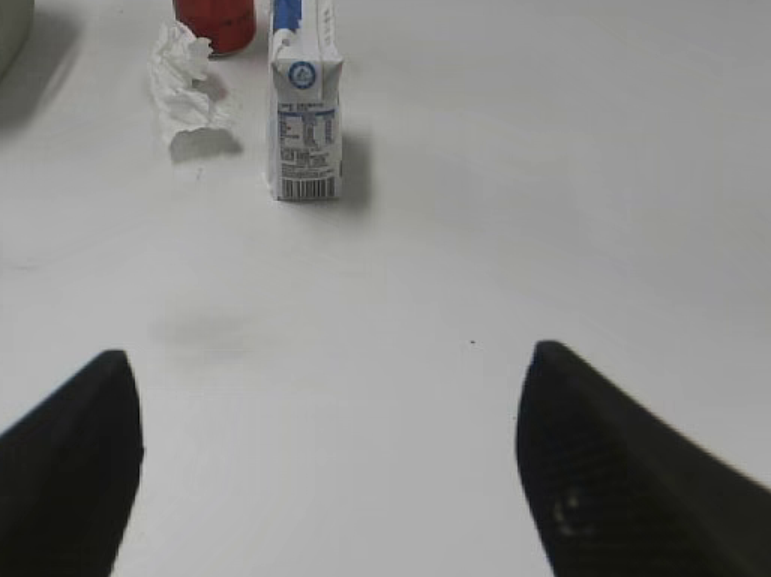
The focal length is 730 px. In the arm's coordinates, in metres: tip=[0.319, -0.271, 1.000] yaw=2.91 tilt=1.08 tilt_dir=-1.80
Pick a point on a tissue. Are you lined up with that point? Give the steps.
Tissue: pixel (186, 108)
Spot straight below the gripper: below the image
Gap right in the image ≈ -0.087 m
Gap up in the image ≈ 0.300 m
Image right, in the arm's axes = (cos(yaw), sin(yaw)) = (cos(2.91), sin(2.91)) = (-0.973, 0.230)
Image up, in the arm's axes = (-sin(yaw), cos(yaw)) = (-0.230, -0.973)
Move = gap right × image right + gap up × image up = -0.087 × (-0.973, 0.230) + 0.300 × (-0.230, -0.973) = (0.016, -0.312) m
Goal = tip + move = (0.319, -0.271) + (0.016, -0.312) = (0.335, -0.583) m
Distance to move = √(0.016² + (-0.312)²) = 0.312 m
Lined up (within 0.02 m)? 0.312 ≥ 0.02, so no
